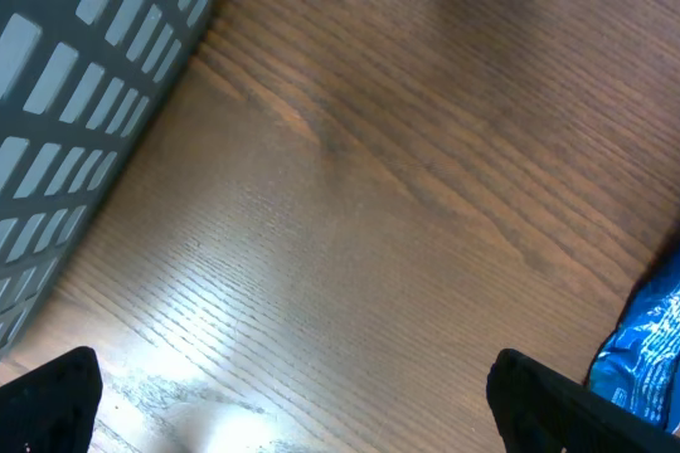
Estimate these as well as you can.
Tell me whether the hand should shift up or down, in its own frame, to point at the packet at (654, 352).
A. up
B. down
B
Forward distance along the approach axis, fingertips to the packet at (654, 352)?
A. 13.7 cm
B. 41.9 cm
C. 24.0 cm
A
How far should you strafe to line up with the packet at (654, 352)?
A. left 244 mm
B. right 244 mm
B
